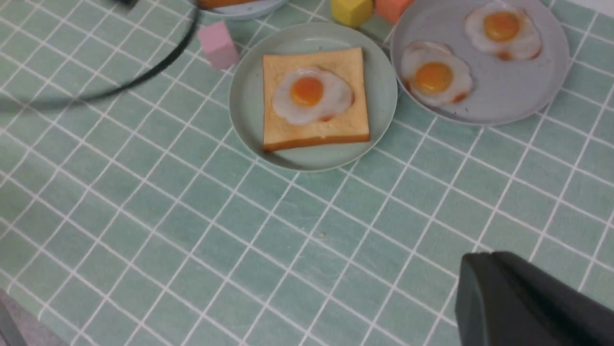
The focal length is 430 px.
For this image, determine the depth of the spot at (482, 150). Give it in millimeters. Roughly 470 millimeters.
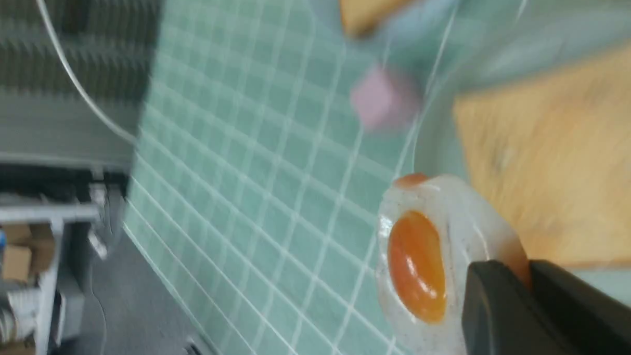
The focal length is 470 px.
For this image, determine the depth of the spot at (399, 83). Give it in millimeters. Roughly 366 millimeters.
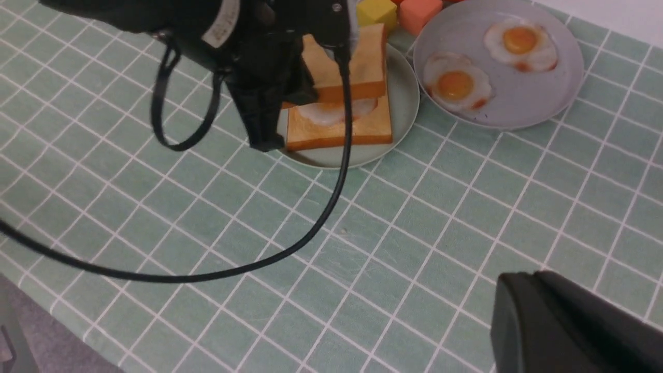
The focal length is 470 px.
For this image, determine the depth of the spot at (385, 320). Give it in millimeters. Roughly 452 millimeters.
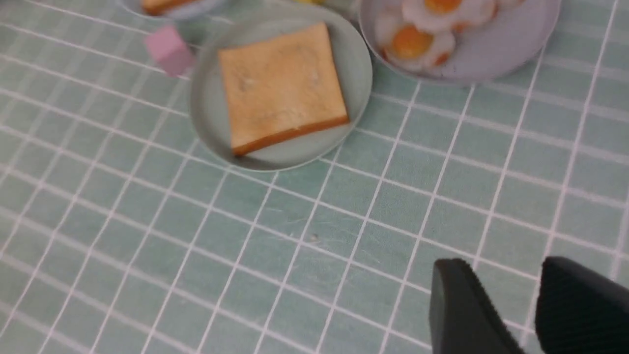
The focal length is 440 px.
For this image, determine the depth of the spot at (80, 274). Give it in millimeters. Roughly 450 millimeters.
